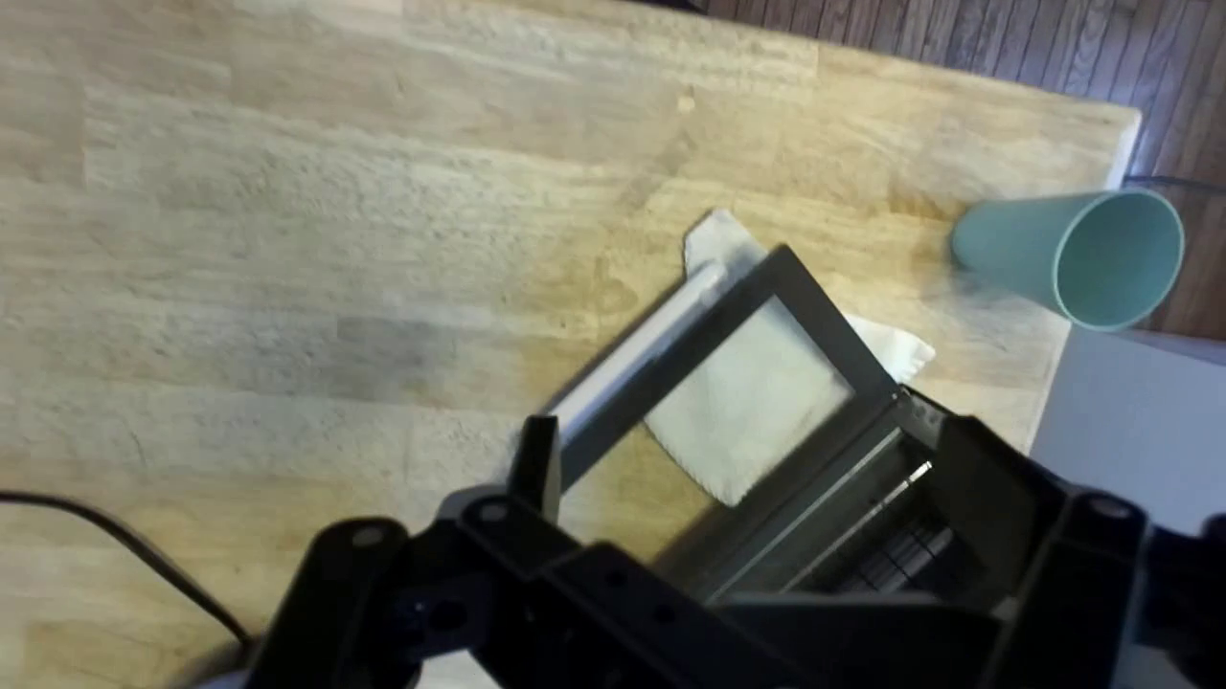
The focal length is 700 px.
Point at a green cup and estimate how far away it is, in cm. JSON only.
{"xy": [1015, 245], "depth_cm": 47.4}
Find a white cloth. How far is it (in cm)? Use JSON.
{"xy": [747, 421], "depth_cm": 54.1}
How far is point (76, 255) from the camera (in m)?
0.445
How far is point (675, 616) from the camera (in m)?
0.085
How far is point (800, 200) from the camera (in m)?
0.521
